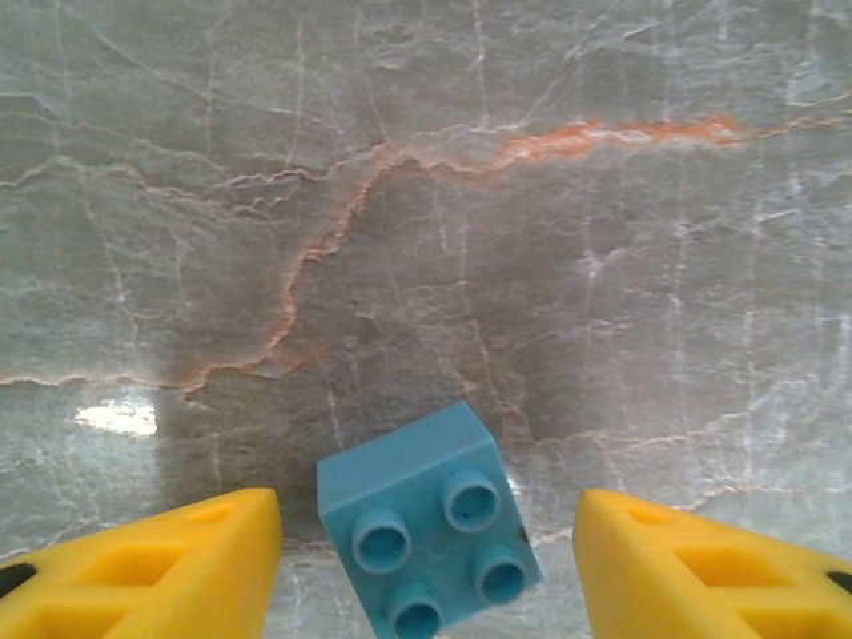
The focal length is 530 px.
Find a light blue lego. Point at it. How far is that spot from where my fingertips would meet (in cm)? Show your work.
Where the fingertips would meet: at (426, 514), depth: about 9.4 cm
Light blue lego: at (429, 535), depth: about 8.9 cm
Ahead = object depth - fingertip depth = 8.9 - 9.4 = -0.5 cm
Right of the fingertips: about 0.0 cm
Down from the fingertips: about 0.2 cm
Straight-line distance = sqrt(ahead^2 + right^2 + down^2) = sqrt((-0.5)^2 + 0.0^2 + 0.2^2) = 0.5 cm
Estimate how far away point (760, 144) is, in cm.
10.9
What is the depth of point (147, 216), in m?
0.089
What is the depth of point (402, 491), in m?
0.086
